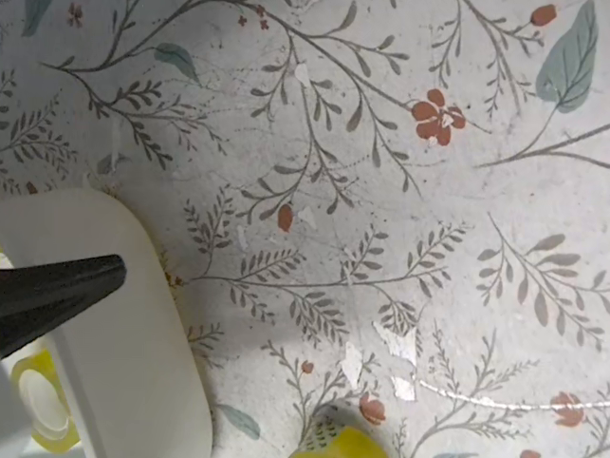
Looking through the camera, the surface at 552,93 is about 18.9 centimetres away.
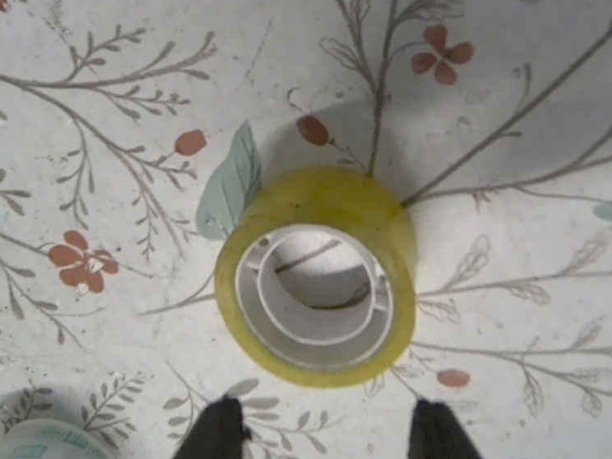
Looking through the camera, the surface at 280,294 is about 14.2 centimetres away.
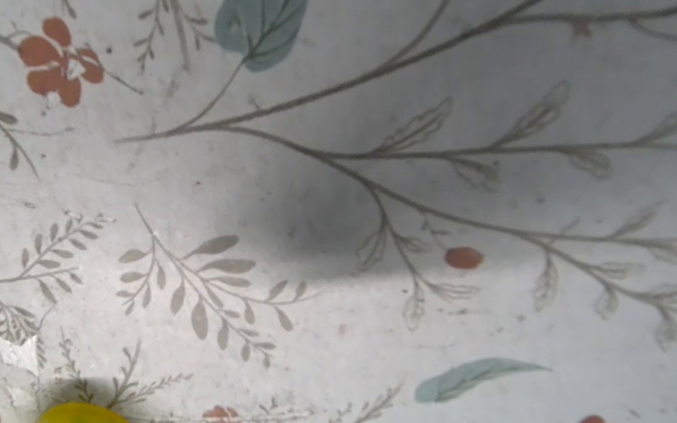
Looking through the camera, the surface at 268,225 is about 12.1 centimetres away.
